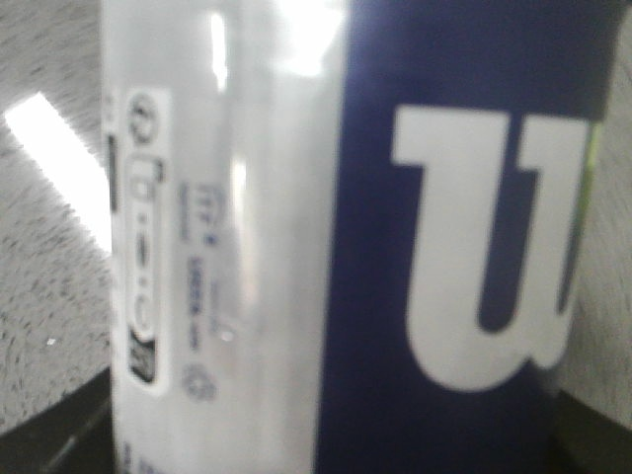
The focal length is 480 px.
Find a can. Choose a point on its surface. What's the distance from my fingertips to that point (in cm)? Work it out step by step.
Where the fingertips would meet: at (322, 357), depth ≈ 11.7 cm
Can: at (350, 180), depth ≈ 5.6 cm
Ahead = object depth - fingertip depth = 5.6 - 11.7 = -6.1 cm
Right of the fingertips ≈ 0.3 cm
Down from the fingertips ≈ -3.7 cm
Total distance = √(ahead² + right² + down²) = √((-6.1)² + 0.3² + (-3.7)²) = 7.1 cm
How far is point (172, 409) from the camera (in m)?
0.06
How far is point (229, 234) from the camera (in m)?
0.06
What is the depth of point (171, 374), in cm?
6.1
